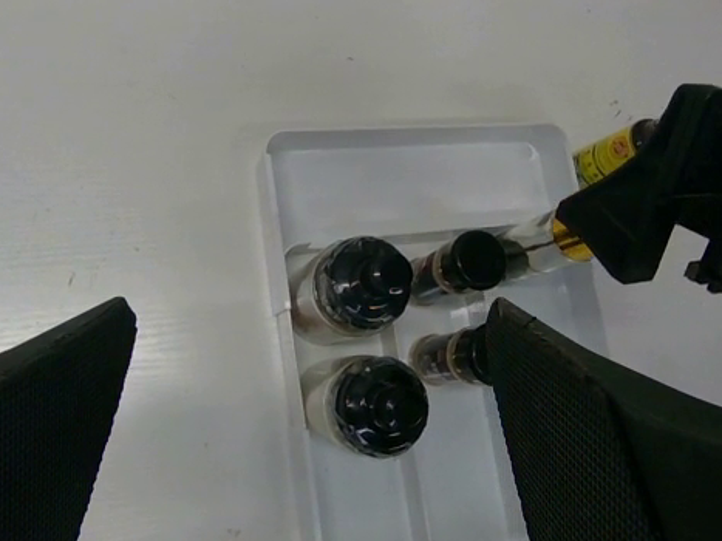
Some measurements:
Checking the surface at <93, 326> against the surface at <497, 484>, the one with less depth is the surface at <93, 326>.
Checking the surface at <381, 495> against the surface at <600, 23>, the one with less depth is the surface at <381, 495>.
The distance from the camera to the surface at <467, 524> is 0.481 m.
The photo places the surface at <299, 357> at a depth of 0.460 m.
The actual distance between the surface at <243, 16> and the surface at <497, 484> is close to 0.438 m.
